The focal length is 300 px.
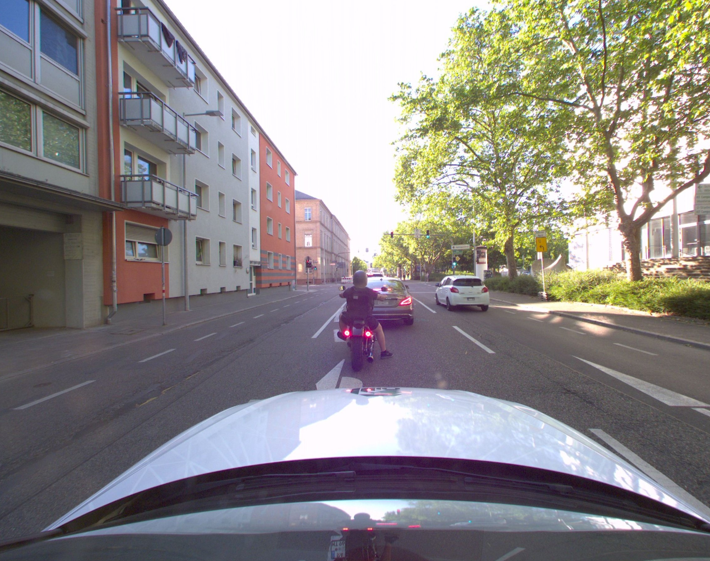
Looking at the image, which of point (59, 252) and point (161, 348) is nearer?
point (161, 348)

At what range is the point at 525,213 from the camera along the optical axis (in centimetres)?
2279

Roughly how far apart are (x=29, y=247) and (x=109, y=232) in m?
2.13

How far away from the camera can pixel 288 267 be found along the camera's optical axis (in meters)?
30.4

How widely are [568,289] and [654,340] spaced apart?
279 inches

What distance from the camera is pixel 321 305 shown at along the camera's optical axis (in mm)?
16145

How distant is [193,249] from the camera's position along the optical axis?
14.5 m

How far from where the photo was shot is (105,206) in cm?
914

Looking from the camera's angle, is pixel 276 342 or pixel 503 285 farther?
pixel 503 285

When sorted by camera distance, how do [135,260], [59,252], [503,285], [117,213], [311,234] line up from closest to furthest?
1. [59,252]
2. [117,213]
3. [135,260]
4. [503,285]
5. [311,234]

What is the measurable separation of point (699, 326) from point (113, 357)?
13.7 meters

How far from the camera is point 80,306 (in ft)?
31.1

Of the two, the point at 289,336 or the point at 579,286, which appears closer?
the point at 289,336

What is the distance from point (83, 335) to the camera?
871cm

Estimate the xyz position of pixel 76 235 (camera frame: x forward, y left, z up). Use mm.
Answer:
(9470, 8258, 1340)

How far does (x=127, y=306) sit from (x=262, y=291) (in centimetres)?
1239

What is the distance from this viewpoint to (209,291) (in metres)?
15.9

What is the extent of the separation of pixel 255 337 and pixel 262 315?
4601mm

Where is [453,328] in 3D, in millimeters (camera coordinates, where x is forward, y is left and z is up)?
(8071, -2712, -1289)

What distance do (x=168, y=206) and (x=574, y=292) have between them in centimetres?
1671

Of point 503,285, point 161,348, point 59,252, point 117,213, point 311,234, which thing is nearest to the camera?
point 161,348

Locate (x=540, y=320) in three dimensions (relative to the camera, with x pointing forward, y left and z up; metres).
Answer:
(9.44, -6.03, -1.26)

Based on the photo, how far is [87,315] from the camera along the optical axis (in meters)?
9.59
